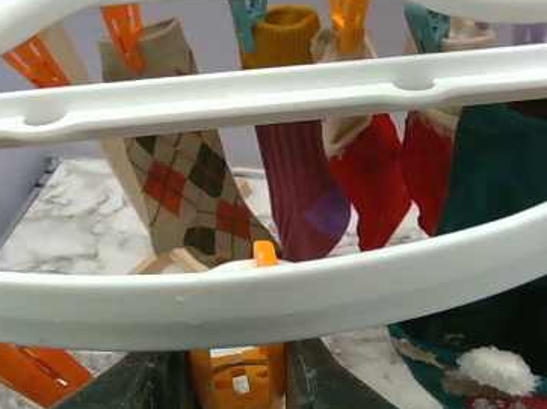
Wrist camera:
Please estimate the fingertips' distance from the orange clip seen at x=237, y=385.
0.017 m
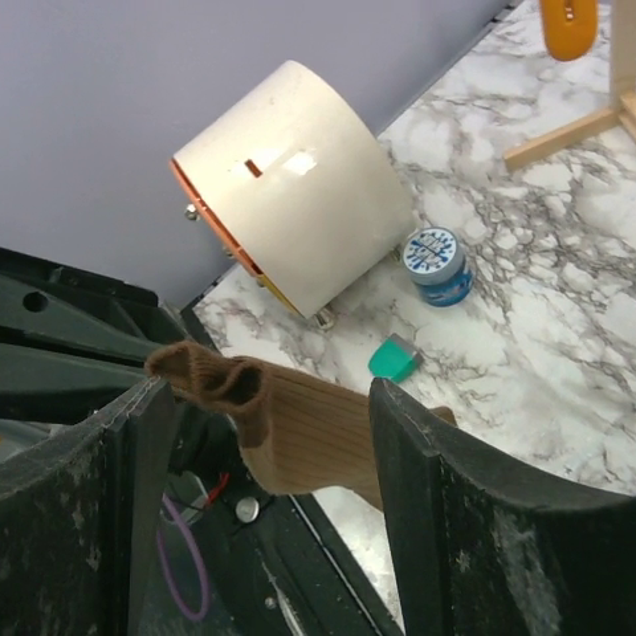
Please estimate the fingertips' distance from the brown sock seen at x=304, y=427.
0.050 m
